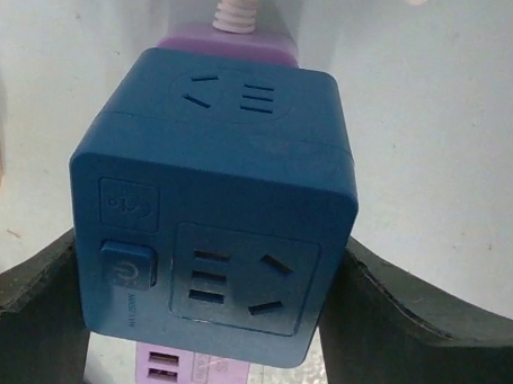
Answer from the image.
breadth of the blue cube socket seen at (213, 166)	0.06 metres.
the blue cube socket seen at (213, 166) distance from lens	0.10 metres.
